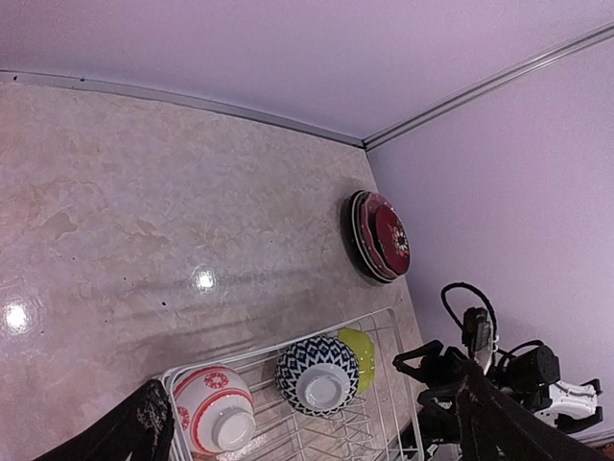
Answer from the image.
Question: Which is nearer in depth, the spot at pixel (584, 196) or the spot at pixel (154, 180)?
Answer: The spot at pixel (154, 180).

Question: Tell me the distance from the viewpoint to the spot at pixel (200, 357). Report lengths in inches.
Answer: 15.4 in.

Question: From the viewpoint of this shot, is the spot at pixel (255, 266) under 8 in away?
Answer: Nope.

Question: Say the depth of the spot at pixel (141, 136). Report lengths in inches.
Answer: 16.5 in.

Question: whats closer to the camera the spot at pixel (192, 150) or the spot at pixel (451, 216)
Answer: The spot at pixel (192, 150).

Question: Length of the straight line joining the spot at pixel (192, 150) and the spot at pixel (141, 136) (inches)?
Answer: 3.4 in.

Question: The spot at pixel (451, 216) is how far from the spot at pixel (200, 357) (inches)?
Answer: 28.8 in.

